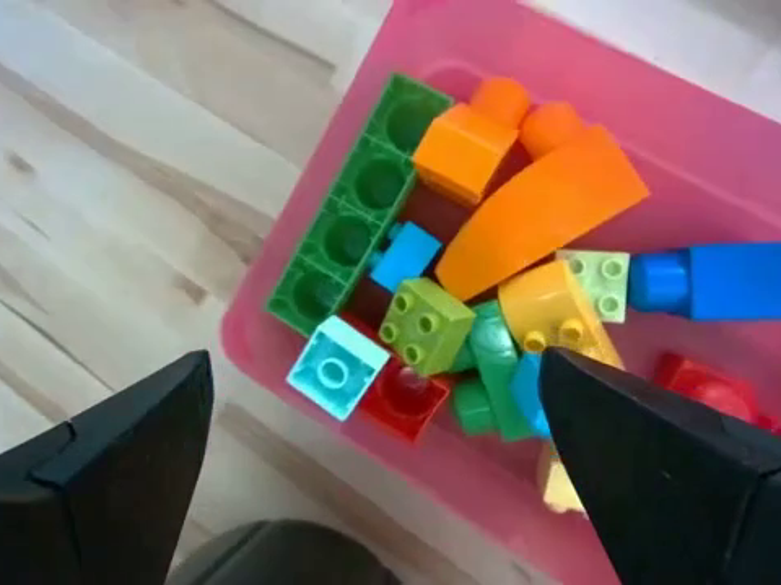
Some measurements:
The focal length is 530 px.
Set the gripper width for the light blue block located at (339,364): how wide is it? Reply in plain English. I'd put it at 1.3 inches.
